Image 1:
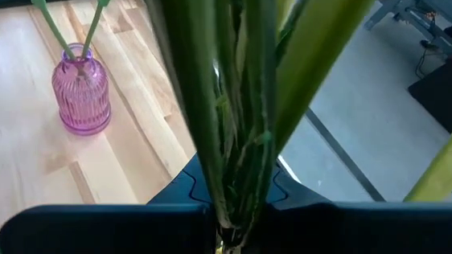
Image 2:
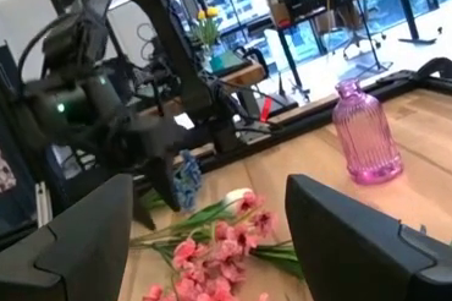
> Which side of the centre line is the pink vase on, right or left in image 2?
right
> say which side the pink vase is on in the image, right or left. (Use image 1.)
left
